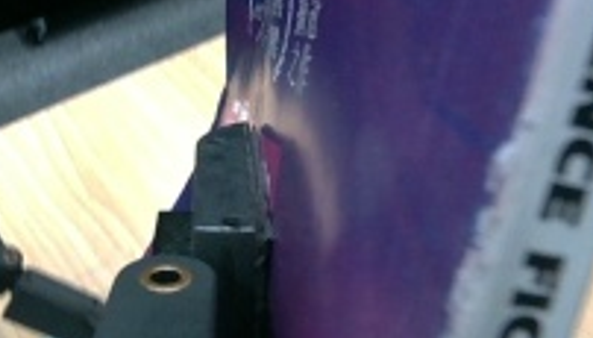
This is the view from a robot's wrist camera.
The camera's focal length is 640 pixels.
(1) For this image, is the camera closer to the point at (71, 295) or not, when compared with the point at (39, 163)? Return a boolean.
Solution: true
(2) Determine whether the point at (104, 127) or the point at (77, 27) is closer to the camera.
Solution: the point at (104, 127)
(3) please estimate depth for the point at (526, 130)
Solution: 0.039 meters
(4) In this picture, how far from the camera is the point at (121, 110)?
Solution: 0.425 meters
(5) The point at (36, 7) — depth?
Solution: 1.367 meters
